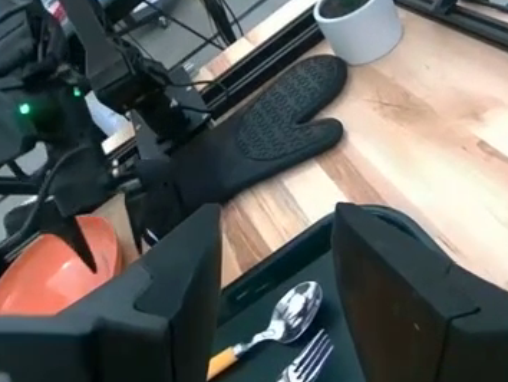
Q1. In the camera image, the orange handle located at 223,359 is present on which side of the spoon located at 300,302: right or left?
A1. left

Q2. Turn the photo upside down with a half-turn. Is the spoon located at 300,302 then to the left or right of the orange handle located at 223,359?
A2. left

